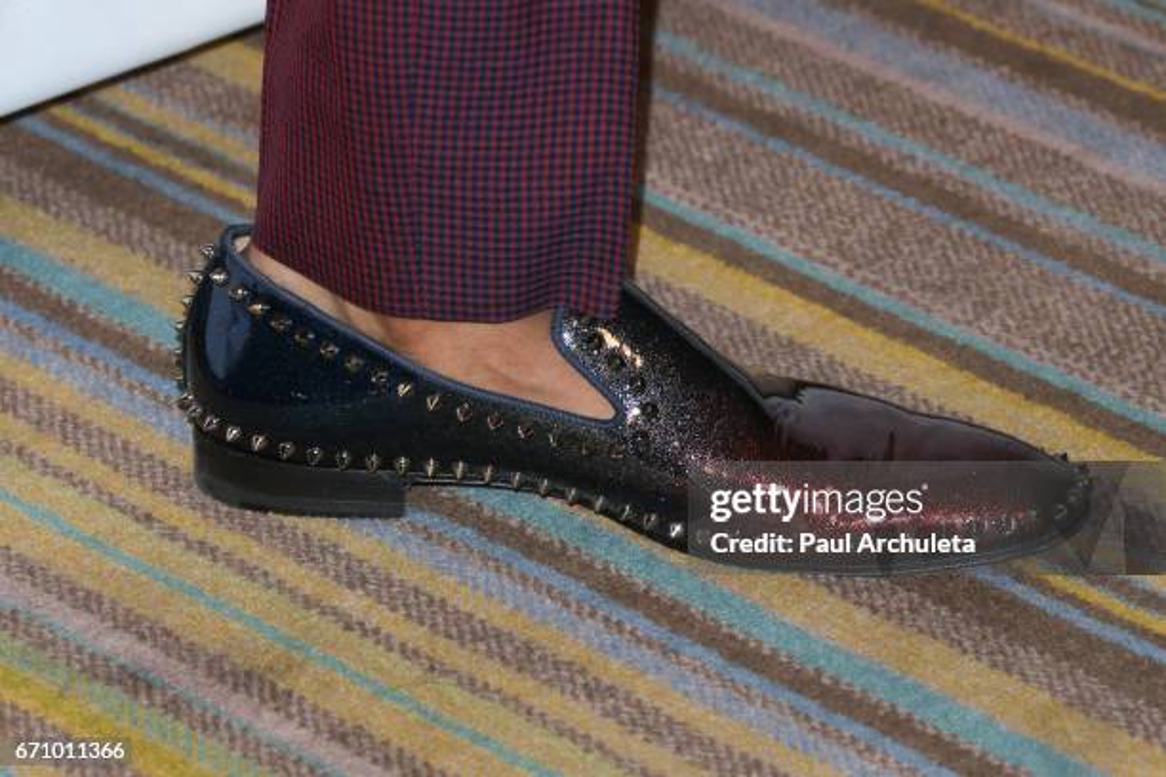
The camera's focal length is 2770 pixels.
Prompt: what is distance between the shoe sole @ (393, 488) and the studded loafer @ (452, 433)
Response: 3.5cm.

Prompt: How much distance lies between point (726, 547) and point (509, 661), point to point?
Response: 8.2cm.

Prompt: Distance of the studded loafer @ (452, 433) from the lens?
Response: 88.9cm.

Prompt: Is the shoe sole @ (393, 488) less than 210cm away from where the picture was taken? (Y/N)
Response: Y.

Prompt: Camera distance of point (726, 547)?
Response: 90.0cm.

